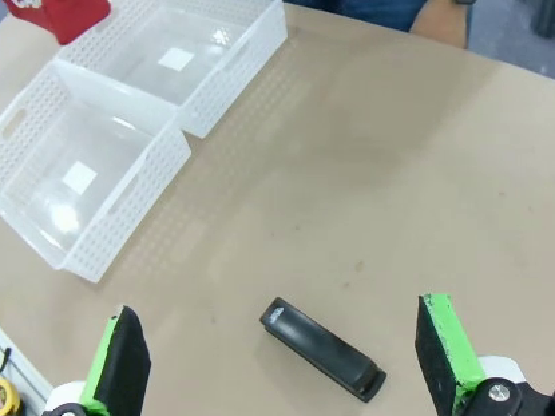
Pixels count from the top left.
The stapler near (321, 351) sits 39.0 cm from the camera.
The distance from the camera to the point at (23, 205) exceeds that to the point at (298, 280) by 14.7 cm.
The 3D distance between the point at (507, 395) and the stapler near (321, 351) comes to 30.7 cm.
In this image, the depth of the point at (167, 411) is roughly 43.6 cm.
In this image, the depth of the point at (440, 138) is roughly 50.0 cm.
